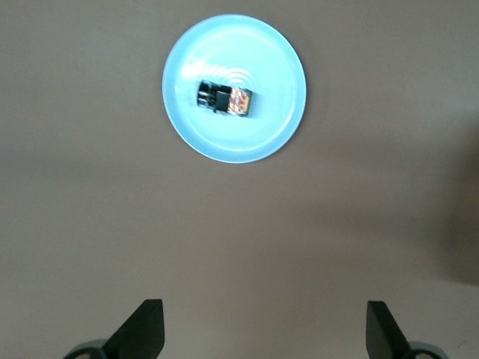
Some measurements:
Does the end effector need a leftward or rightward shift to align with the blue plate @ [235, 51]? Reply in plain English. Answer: From what I can see, left.
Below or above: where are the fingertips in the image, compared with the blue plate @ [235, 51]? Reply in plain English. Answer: The fingertips appear below the blue plate @ [235, 51] in the image.
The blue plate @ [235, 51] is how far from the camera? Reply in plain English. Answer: 446 mm or so.
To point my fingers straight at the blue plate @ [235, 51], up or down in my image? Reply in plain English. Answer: Go up to aim at the blue plate @ [235, 51].
